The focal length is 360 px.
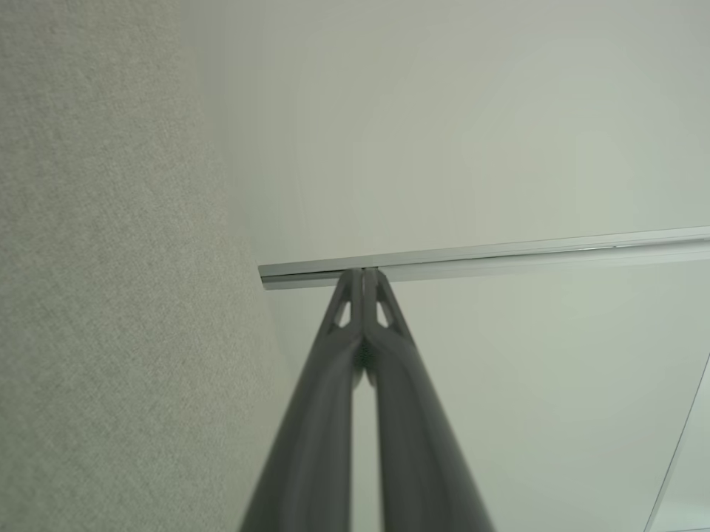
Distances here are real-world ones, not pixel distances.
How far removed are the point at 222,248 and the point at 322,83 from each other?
400mm

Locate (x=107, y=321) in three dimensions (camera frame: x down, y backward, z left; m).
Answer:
(0.030, -0.202, 0.134)

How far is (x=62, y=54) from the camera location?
0.614 ft

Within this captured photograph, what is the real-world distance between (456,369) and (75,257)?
0.842 meters

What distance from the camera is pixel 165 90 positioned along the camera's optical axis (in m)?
0.284

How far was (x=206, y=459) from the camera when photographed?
280 mm

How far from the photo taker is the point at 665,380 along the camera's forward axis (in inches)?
33.31

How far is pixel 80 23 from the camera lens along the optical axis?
0.660 ft

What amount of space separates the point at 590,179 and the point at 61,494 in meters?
0.801

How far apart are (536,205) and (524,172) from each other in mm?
73

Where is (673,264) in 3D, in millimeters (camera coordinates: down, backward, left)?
(-3, -713, -667)

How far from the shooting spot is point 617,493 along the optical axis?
1.057 m

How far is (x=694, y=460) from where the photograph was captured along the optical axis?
0.963m

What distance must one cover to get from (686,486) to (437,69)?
1385 mm

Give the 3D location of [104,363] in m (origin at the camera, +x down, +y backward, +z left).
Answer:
(0.052, -0.197, 0.132)

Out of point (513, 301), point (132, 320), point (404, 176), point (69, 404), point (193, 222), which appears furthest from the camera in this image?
point (513, 301)

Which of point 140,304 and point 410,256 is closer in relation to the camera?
point 140,304

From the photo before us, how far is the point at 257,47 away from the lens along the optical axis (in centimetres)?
59.5

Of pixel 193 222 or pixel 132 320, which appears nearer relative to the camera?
pixel 132 320

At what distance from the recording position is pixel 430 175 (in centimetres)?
67.6

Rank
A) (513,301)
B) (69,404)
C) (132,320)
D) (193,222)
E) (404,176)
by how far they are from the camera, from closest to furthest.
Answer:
(69,404)
(132,320)
(193,222)
(404,176)
(513,301)

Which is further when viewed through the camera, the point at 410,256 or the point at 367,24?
the point at 410,256

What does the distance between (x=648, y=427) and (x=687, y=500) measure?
40.7 cm
